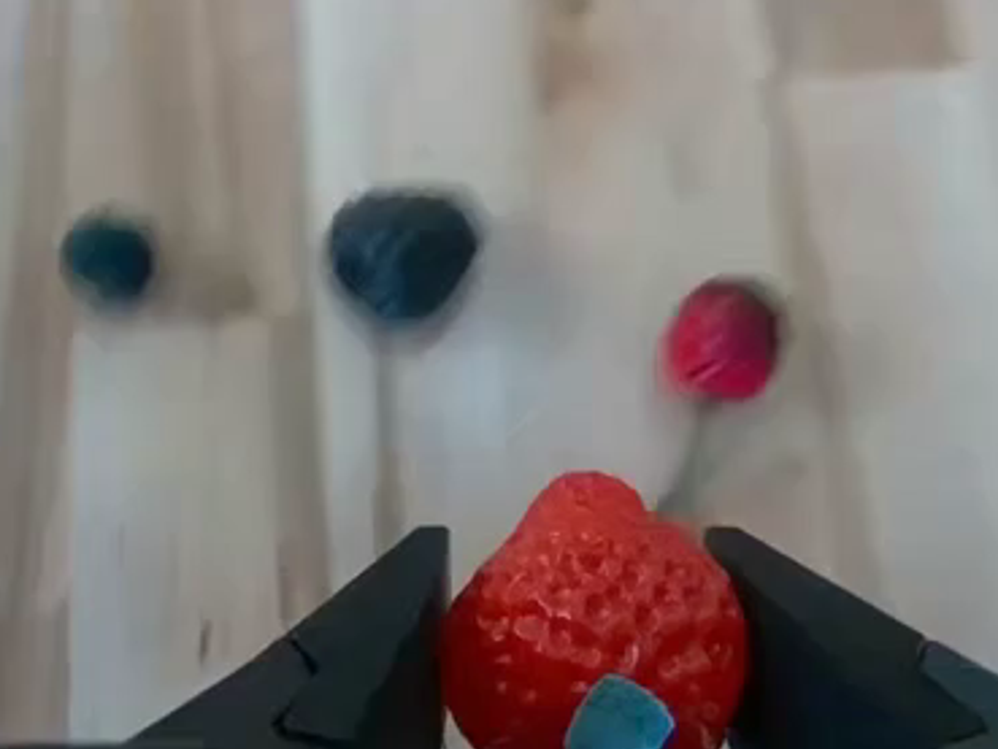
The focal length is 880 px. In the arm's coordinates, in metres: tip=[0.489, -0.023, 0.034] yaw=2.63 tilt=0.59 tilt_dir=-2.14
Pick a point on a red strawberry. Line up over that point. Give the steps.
Red strawberry: at (599, 598)
Spot straight below the gripper: (593, 574)
Error right in the image ≈ -0.003 m
Error up in the image ≈ -0.004 m
Image right, in the arm's axes = (cos(yaw), sin(yaw)) = (cos(2.63), sin(2.63)) = (-0.872, 0.490)
Image up, in the arm's axes = (-sin(yaw), cos(yaw)) = (-0.490, -0.872)
Move = error right × image right + error up × image up = -0.003 × (-0.872, 0.490) + (-0.004) × (-0.490, -0.872) = (0.005, 0.002) m
New position = tip + move = (0.489, -0.023) + (0.005, 0.002) = (0.494, -0.021) m
Distance to move = √(0.005² + 0.002²) = 0.005 m
Already lined up (within 0.02 m)? 0.005 < 0.02, so yes
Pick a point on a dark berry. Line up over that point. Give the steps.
Dark berry: at (401, 242)
Spot straight below the gripper: (593, 574)
Error right in the image ≈ -0.028 m
Error up in the image ≈ 0.054 m
Image right, in the arm's axes = (cos(yaw), sin(yaw)) = (cos(2.63), sin(2.63)) = (-0.872, 0.490)
Image up, in the arm's axes = (-sin(yaw), cos(yaw)) = (-0.490, -0.872)
Move = error right × image right + error up × image up = -0.028 × (-0.872, 0.490) + 0.054 × (-0.490, -0.872) = (-0.002, -0.061) m
New position = tip + move = (0.489, -0.023) + (-0.002, -0.061) = (0.487, -0.084) m
Distance to move = √((-0.002)² + (-0.061)²) = 0.061 m
Already lined up (within 0.02 m)? 0.061 ≥ 0.02, so no
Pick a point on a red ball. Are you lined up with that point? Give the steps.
Red ball: at (726, 331)
Spot straight below the gripper: (593, 574)
Error right in the image ≈ 0.025 m
Error up in the image ≈ 0.041 m
Image right, in the arm's axes = (cos(yaw), sin(yaw)) = (cos(2.63), sin(2.63)) = (-0.872, 0.490)
Image up, in the arm's axes = (-sin(yaw), cos(yaw)) = (-0.490, -0.872)
Move = error right × image right + error up × image up = 0.025 × (-0.872, 0.490) + 0.041 × (-0.490, -0.872) = (-0.042, -0.024) m
New position = tip + move = (0.489, -0.023) + (-0.042, -0.024) = (0.447, -0.047) m
Distance to move = √((-0.042)² + (-0.024)²) = 0.048 m
Lined up (within 0.02 m)? 0.048 ≥ 0.02, so no
